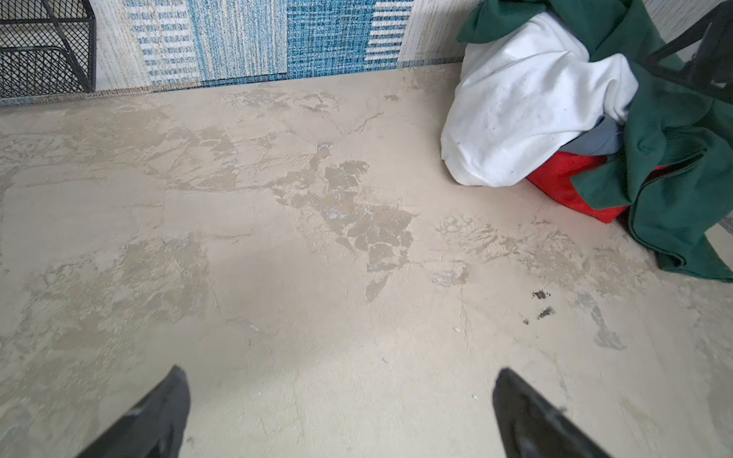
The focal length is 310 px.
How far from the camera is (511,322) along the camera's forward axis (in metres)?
0.334

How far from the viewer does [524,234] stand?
399 millimetres

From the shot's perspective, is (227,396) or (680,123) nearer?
(227,396)

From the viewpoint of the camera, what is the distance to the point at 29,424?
206 millimetres

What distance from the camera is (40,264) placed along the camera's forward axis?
0.837ft

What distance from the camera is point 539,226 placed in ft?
1.347

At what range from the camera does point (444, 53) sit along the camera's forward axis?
23.36 inches

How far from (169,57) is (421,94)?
37.6cm

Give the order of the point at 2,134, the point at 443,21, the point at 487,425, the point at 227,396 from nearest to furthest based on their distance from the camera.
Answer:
the point at 227,396 < the point at 487,425 < the point at 2,134 < the point at 443,21

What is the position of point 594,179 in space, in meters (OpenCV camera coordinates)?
(0.255, -0.054, 0.373)

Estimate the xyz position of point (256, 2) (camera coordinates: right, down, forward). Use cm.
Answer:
(-14.9, -28.5, 38.8)

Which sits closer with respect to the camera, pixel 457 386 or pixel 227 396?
pixel 227 396

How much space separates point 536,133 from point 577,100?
0.049m

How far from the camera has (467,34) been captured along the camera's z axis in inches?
16.46

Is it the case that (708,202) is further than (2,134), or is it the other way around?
(708,202)

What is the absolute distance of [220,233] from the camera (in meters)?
0.309

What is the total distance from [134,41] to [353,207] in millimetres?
342

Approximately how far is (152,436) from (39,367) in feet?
0.815

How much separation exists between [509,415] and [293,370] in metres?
0.207

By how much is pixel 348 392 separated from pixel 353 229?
0.149 metres

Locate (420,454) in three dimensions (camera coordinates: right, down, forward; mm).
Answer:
(39, 160, 257)

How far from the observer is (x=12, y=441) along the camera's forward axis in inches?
7.90

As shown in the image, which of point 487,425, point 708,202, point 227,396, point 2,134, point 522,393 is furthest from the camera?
point 708,202
